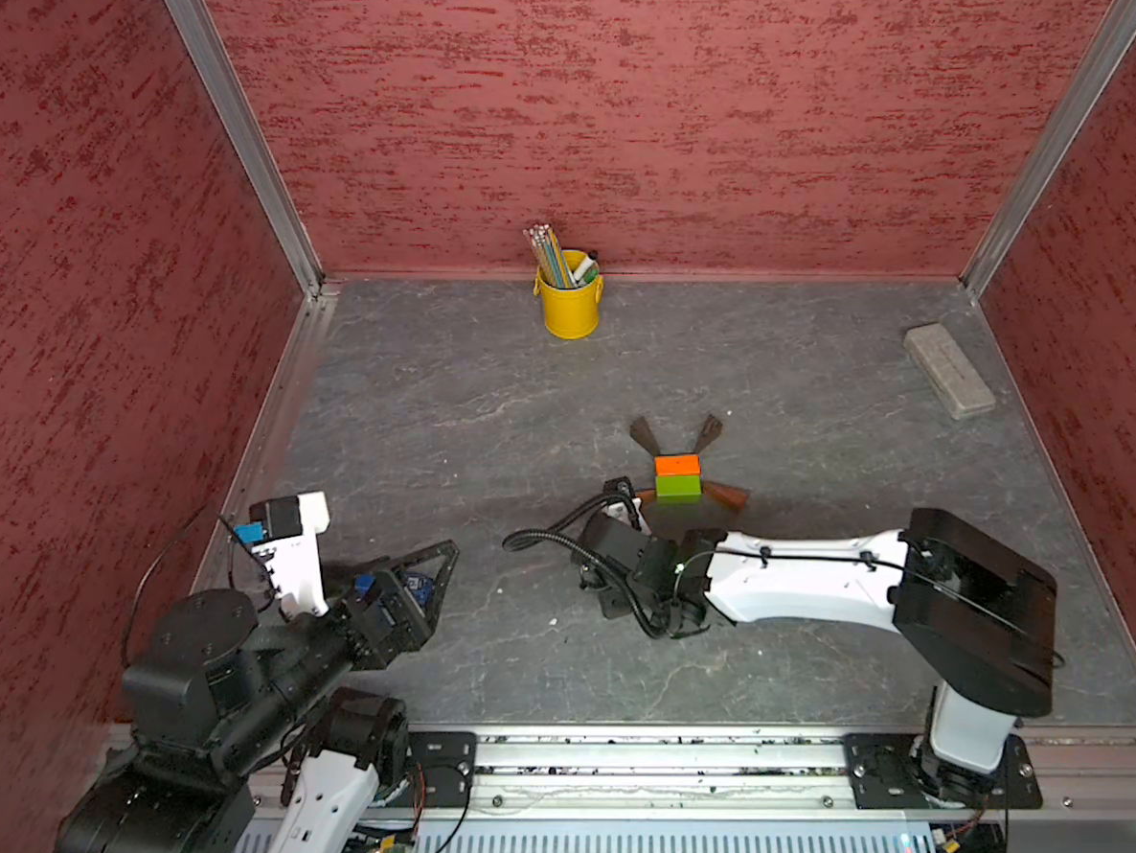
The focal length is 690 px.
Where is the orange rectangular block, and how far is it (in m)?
(666, 465), 0.972 m
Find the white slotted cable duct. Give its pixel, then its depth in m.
(899, 842), 0.720 m
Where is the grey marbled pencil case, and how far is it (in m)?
(941, 360), 1.086 m
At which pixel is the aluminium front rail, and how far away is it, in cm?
(518, 772), 76.5 cm
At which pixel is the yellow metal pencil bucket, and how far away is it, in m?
(571, 313), 1.119 m
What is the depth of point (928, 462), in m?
1.01
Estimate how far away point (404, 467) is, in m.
1.00
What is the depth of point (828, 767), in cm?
76.8
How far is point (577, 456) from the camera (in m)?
1.01
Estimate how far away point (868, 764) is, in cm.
74.1
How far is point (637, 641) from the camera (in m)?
0.85
